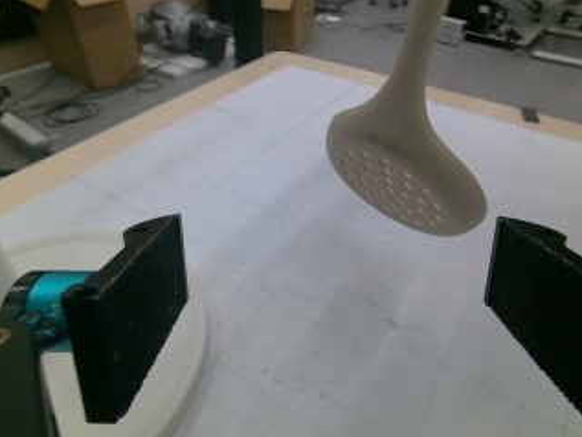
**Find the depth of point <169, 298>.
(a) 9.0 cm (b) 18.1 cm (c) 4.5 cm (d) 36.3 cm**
a

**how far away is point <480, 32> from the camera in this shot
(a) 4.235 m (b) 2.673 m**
b

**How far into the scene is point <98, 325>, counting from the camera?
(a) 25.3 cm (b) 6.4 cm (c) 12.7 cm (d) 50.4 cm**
b

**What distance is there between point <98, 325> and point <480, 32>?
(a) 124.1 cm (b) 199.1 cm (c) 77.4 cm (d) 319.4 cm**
d

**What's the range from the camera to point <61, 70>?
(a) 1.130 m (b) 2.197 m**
b

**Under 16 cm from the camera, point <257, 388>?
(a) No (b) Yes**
a

